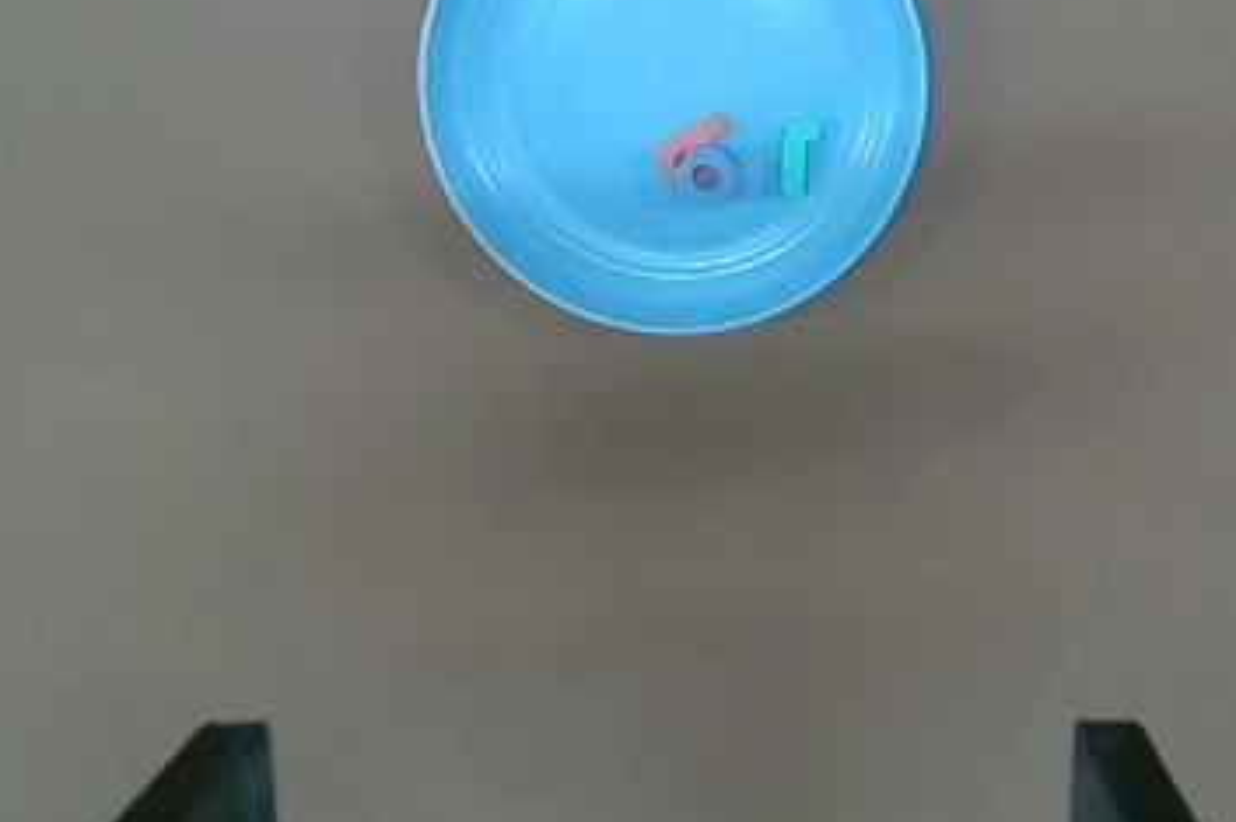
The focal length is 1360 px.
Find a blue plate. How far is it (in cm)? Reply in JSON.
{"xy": [670, 57], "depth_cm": 54.0}
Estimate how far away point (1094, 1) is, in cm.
54.4
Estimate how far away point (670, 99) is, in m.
0.543
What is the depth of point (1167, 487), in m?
0.594
